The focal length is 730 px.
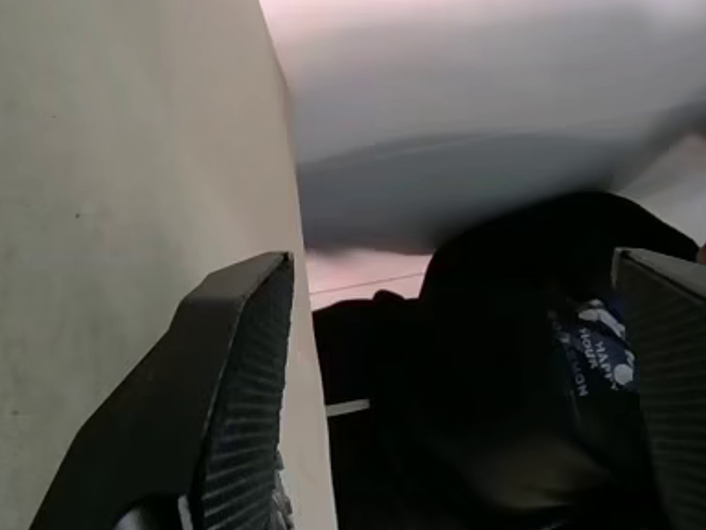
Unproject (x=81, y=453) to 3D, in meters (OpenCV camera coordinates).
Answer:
(-0.025, 0.017, 0.067)

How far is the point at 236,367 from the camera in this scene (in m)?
0.08

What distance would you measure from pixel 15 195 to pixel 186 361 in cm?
12.2

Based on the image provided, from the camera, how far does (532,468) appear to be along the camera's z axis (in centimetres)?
85.0

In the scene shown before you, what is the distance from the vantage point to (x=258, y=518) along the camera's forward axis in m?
0.08

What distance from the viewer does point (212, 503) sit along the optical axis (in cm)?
6.8

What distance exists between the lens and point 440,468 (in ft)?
2.93

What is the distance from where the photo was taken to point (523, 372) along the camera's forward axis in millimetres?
854

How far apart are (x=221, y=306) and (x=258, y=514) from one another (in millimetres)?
24

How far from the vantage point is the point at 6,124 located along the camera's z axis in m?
0.17

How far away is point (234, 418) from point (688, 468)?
5.3 centimetres

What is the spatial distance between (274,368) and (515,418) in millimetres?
796

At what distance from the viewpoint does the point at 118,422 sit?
6.9cm

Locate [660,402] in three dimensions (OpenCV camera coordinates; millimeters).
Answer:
(41, 18, 94)

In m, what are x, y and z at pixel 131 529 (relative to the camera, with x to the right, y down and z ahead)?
(-0.018, 0.022, 0.061)

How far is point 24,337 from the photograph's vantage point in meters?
0.17

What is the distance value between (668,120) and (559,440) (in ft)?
1.49
